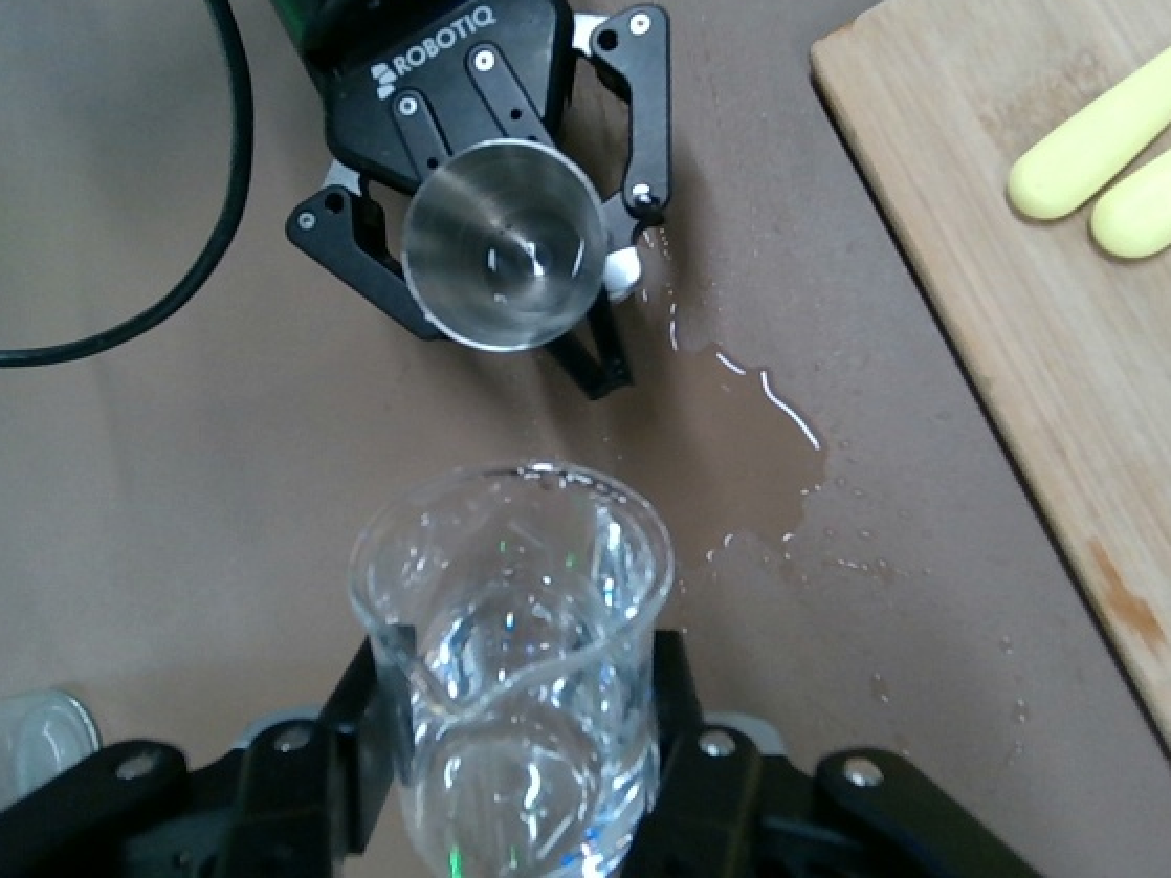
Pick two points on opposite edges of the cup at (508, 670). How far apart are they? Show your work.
Real size ≈ 4.6 cm
Opposite edges: (378, 670), (650, 670)
Size in the image = 650 - 378 = 272 px
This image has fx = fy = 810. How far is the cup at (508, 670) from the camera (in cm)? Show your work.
Distance from the camera = focal length × real size / size in the image = 810 × 4.6 / 272 = 13.7 cm
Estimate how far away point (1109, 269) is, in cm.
23.5
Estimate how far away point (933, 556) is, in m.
0.26
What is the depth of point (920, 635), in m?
0.26
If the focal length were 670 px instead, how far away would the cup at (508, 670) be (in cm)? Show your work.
Distance from the camera = focal length × real size / size in the image = 670 × 4.6 / 272 = 11.3 cm
